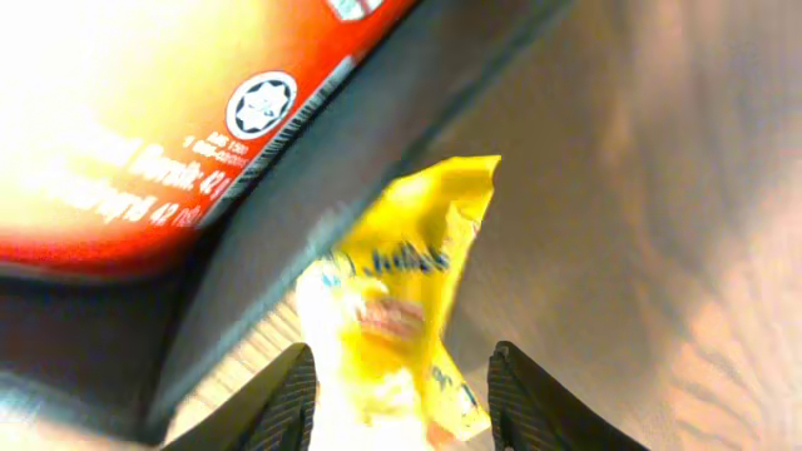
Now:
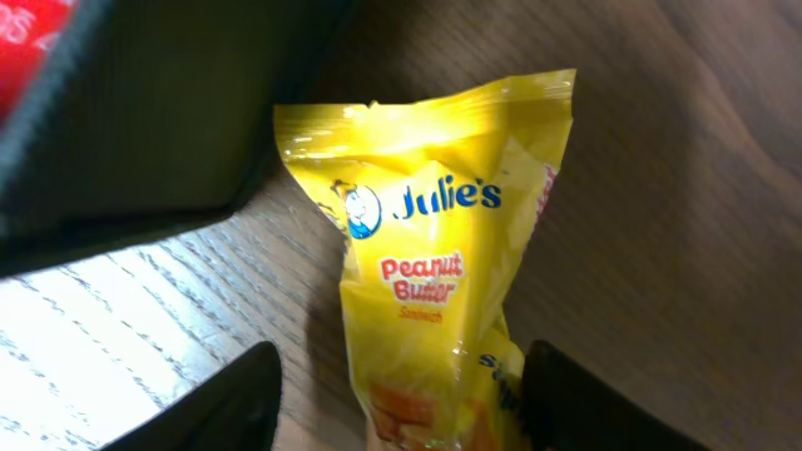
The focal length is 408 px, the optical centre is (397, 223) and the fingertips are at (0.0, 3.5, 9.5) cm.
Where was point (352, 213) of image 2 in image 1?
[328, 270]
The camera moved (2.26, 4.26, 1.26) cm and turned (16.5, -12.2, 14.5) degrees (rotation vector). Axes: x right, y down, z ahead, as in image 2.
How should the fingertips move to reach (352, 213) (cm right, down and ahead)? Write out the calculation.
Same point in image 1: (328, 270)
Lens distortion: small
Corrected for the turn = (328, 270) rotated by (-16.5, 12.2, -14.5) degrees = (444, 401)
Disparity in y = 401 - 213 = 188 px
Pixels from centre = 401 - 223 = 178 px
Depth = (focal length * move down - pixels from centre * move ahead) / disparity = (408 * 4.26 - 178 * 1.26) / 188 = (1738.08 - 224.28) / 188 = 1513.8 / 188 = 8.1 cm
Right of the camera = (x - centre x) * depth / focal length = (352 - 397) * 8.1 / 408 = -0.9 cm
Down from the camera = (y - centre y) * depth / focal length = (213 - 223) * 8.1 / 408 = -0.2 cm
From the fingertips = (right, down, depth) - fingertips = (-0.9, -0.2, 8.1) - (0.0, 3.5, 9.5) = (-0.9, -3.7, -1.4) cm
Between the fingers? no
